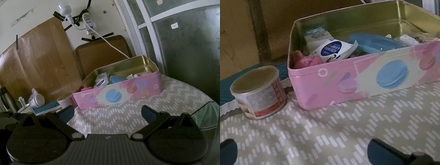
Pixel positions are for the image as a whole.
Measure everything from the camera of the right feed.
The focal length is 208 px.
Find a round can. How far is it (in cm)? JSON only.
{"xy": [259, 91], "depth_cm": 30.2}
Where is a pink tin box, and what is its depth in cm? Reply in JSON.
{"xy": [381, 79], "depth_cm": 28.0}
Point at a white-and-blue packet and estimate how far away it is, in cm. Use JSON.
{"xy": [332, 49], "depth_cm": 38.6}
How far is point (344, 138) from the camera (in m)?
0.238
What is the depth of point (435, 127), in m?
0.216
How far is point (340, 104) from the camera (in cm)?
30.0
